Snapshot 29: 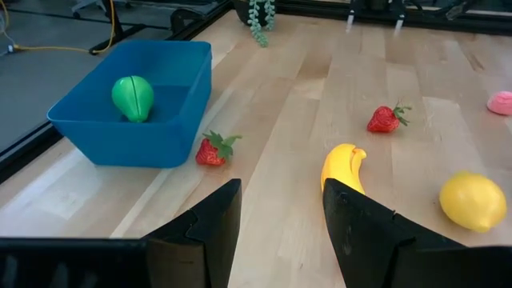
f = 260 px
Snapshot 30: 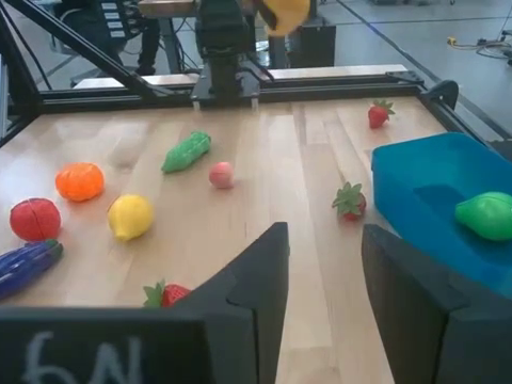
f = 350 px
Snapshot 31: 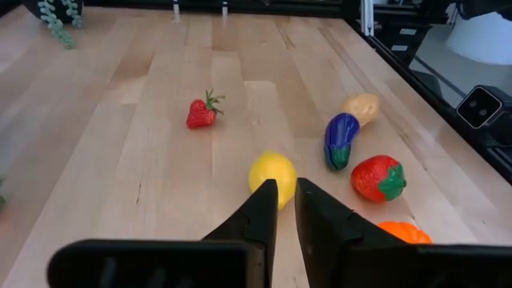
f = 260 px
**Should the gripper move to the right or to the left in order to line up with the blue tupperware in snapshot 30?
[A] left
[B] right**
[B]

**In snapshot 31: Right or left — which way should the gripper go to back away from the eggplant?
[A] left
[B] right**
[A]

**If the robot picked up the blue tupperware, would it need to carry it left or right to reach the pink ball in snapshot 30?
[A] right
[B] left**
[B]

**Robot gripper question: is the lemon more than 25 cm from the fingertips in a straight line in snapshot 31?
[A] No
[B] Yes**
[A]

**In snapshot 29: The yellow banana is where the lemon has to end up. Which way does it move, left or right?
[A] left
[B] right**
[A]

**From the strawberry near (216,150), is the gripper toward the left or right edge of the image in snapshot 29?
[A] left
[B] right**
[B]

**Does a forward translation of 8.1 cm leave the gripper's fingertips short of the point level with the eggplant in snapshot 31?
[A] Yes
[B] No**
[A]

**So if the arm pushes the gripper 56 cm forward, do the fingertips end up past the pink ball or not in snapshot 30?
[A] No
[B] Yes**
[B]

